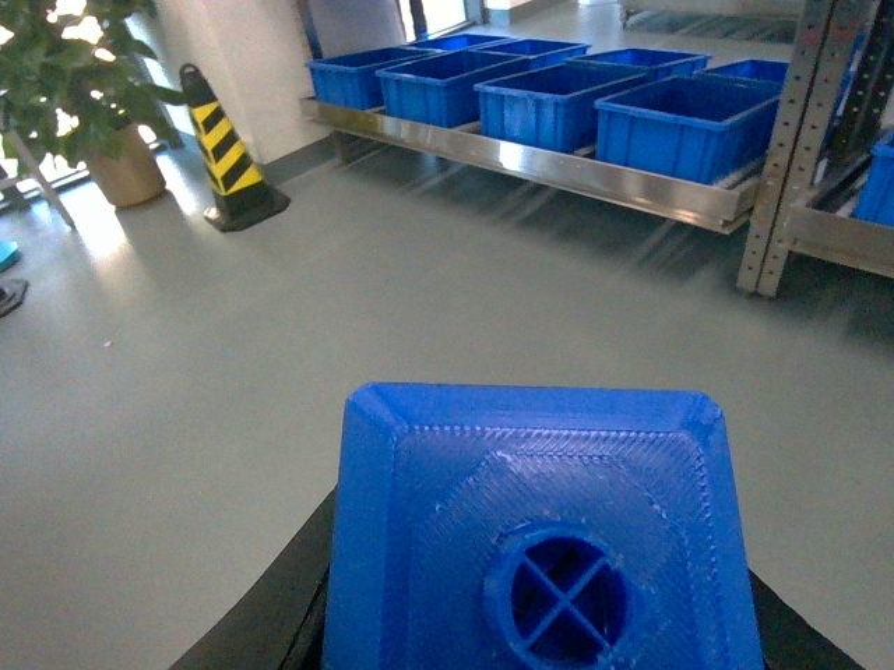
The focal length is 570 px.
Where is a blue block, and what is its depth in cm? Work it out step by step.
Location: (538, 529)
Edges: (335, 526), (739, 526)
Size in the image = 739 - 335 = 404 px
Actual size: about 4.8 cm
Distance = focal length * actual size / size in the image = 570 * 4.8 / 404 = 6.8 cm
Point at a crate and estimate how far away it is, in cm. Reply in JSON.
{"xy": [696, 129], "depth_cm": 136.3}
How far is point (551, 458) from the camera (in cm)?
6.6
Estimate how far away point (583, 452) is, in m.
0.066
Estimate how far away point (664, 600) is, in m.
0.063
